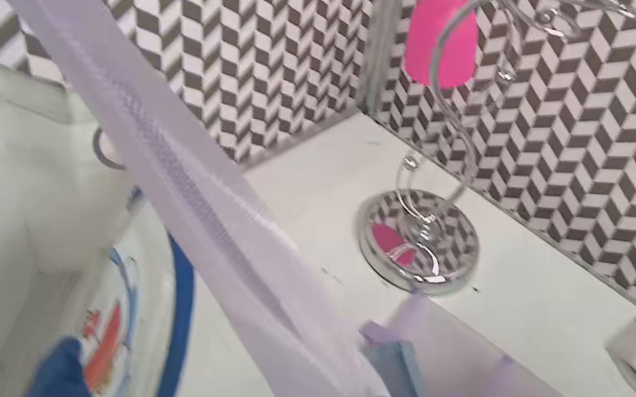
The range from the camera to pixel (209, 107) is 661 mm.
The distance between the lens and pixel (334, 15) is 740 mm.
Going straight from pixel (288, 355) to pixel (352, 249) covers 550 mm.
